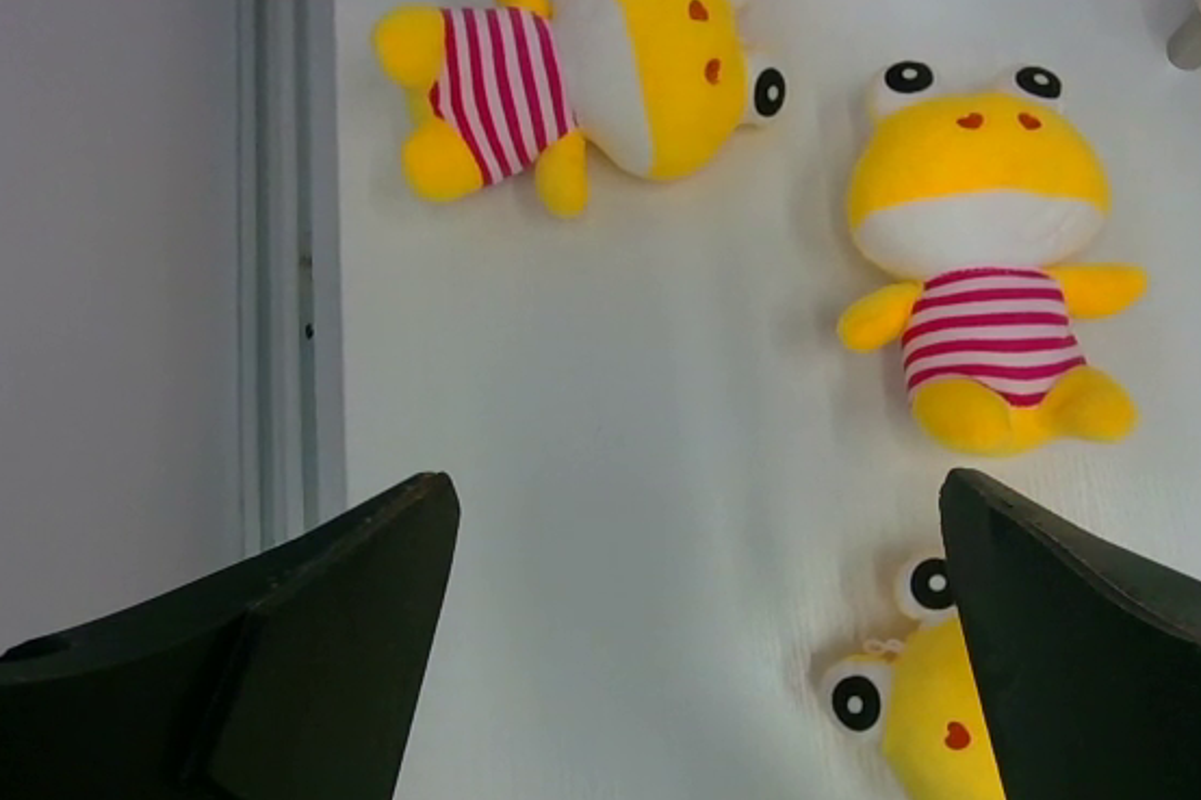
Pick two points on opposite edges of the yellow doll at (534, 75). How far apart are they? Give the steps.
Physical size ≈ 16.8 cm
Edges: (411, 104), (736, 28)
Apparent size = √((736 - 411)² + (104 - 28)²) = 334 px
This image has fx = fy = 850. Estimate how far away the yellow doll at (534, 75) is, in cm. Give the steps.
Depth = focal length · physical size / apparent size = 850 · 16.8 / 334 = 42.8 cm
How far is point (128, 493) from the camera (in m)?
0.393
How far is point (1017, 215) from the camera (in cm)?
38.3
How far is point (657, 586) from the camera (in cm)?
43.3
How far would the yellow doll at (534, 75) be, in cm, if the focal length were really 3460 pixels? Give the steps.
Depth = focal length · physical size / apparent size = 3460 · 16.8 / 334 = 174.0 cm
